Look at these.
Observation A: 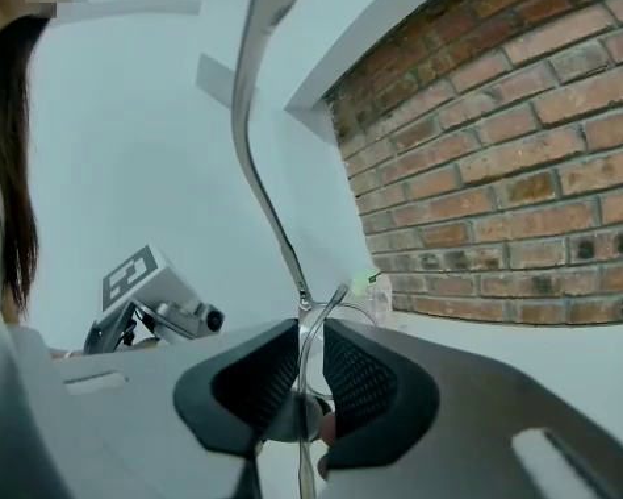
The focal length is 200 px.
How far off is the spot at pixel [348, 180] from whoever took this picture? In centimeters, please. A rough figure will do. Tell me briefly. I'd estimate 58 centimetres.
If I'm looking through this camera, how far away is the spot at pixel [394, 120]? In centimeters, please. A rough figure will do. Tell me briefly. The depth is 39 centimetres.
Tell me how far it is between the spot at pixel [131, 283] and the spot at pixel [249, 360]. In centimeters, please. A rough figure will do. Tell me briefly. Somewhere around 11 centimetres.
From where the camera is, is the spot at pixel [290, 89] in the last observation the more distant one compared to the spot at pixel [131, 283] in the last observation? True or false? True
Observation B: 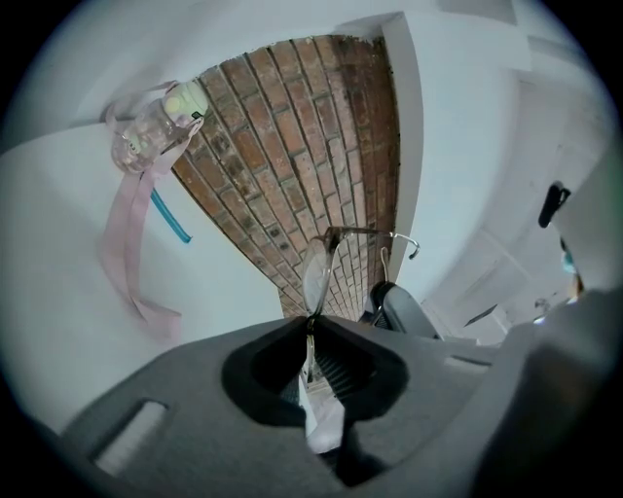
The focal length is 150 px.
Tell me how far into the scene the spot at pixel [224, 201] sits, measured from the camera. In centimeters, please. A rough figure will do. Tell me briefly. 38 centimetres.
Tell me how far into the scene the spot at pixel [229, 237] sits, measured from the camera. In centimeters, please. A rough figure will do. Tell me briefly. 46 centimetres or so.
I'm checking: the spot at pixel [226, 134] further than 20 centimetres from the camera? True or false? True
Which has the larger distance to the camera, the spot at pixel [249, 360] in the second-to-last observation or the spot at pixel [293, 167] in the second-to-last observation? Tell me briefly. The spot at pixel [293, 167] in the second-to-last observation is farther.
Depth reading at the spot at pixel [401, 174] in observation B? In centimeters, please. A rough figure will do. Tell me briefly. The depth is 49 centimetres.
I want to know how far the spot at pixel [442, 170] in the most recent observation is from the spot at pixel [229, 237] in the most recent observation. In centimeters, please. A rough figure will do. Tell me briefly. It comes to 81 centimetres.
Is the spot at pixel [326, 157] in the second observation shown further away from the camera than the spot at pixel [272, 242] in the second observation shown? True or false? False
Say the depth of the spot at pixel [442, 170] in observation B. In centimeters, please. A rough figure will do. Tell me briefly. About 40 centimetres from the camera.
